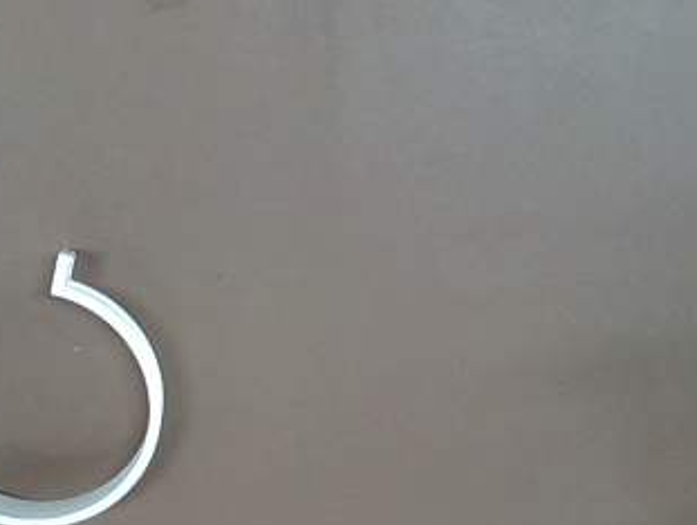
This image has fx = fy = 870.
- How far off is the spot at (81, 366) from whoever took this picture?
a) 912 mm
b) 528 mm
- b)
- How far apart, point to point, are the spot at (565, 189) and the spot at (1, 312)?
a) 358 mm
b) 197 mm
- a)
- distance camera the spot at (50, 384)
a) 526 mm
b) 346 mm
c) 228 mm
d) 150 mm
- a)
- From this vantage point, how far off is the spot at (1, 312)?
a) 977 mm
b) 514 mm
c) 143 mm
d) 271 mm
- b)
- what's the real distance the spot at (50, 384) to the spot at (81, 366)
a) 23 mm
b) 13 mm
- a)
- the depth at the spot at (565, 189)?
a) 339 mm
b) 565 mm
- b)
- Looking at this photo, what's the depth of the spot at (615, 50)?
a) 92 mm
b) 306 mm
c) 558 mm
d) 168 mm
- c)
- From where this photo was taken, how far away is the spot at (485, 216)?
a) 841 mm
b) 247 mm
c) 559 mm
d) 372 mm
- c)
